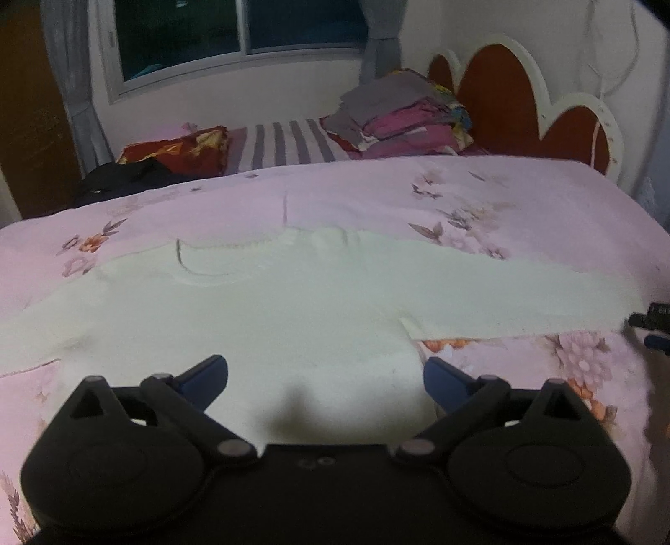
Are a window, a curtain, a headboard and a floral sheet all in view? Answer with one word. Yes
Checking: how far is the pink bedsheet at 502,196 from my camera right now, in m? 0.473
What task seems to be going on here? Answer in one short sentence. A long-sleeved top laid flat on a bed seems about to be folded.
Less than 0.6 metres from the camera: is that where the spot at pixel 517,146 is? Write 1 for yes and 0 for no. 0
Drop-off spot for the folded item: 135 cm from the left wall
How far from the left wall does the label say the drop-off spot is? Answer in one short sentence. The label says the drop-off spot is 135 cm from the left wall.
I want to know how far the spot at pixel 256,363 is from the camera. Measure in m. 0.262
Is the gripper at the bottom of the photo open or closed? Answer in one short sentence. The gripper is open.
